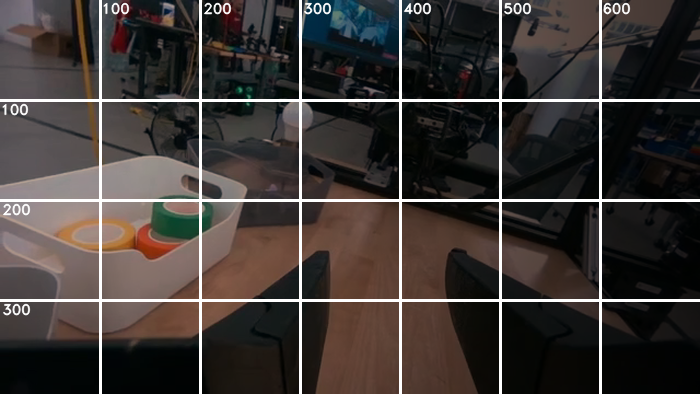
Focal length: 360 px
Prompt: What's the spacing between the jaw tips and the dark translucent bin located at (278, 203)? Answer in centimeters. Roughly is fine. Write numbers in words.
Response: Forty centimetres.

